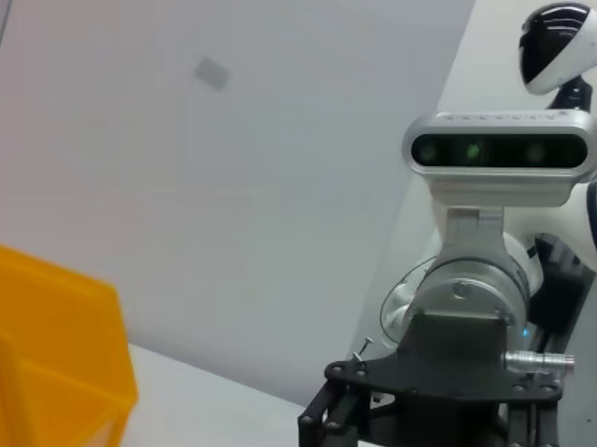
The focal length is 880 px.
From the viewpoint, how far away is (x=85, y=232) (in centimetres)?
83.3

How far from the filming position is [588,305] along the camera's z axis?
77.22 inches

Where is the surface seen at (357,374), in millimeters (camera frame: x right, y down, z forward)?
(29, 74, 429)

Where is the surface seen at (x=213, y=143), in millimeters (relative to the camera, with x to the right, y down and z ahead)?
(-78, -74, 817)

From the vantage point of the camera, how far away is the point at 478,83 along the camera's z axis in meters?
2.509

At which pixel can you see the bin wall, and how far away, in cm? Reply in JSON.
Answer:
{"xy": [32, 345], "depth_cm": 51.9}

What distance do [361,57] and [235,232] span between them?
195mm

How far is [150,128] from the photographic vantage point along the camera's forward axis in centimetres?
81.9

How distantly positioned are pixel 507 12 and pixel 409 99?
1.805m

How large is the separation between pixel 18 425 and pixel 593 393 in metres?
1.774

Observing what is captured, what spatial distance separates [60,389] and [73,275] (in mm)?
67

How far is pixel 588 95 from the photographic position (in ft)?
6.771

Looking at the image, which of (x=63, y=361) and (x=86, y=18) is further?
(x=86, y=18)

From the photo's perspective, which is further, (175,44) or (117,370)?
(175,44)

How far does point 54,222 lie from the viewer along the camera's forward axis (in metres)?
0.834

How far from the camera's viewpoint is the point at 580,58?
204.6cm

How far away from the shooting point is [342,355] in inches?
32.68

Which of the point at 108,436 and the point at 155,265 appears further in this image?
the point at 155,265
